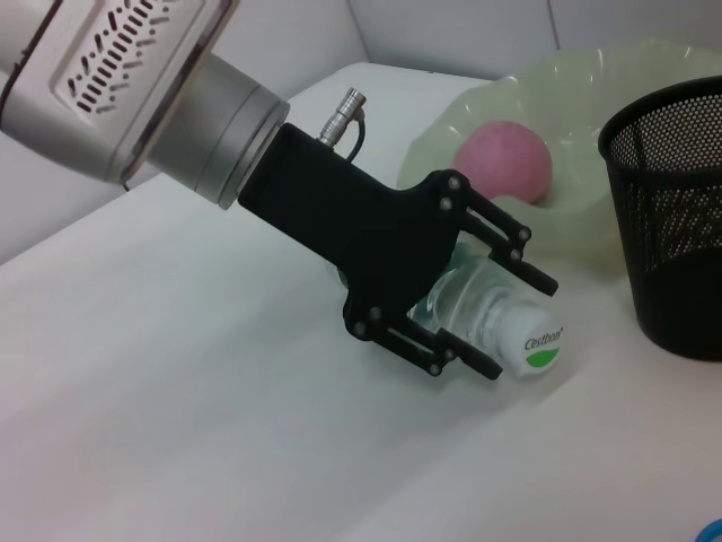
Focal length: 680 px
Q1. From where the camera sits, does the peach at 502,162 lie nearer than pixel 108,277?
a: No
b: Yes
A1. b

Q2. Note to self: check how much farther pixel 177,438 is from the camera than pixel 399,332.
a: 6.2 inches
b: 4.2 inches
A2. b

Q3. Report the depth value at pixel 704,349.
a: 26.0 inches
b: 117.4 inches
c: 12.3 inches
d: 55.3 inches
A3. c

Q4. From the camera's point of view, is pixel 360,18 or pixel 421,459 farther away?
a: pixel 360,18
b: pixel 421,459
A4. a

Q5. what is distance of pixel 218,230 to the camera
a: 25.2 inches
b: 14.3 inches
c: 78.4 inches
d: 44.4 inches
A5. a

Q6. how far between pixel 399,332 and pixel 177,438
a: 4.2 inches
b: 2.5 inches
c: 12.2 inches
d: 7.2 inches
A6. d

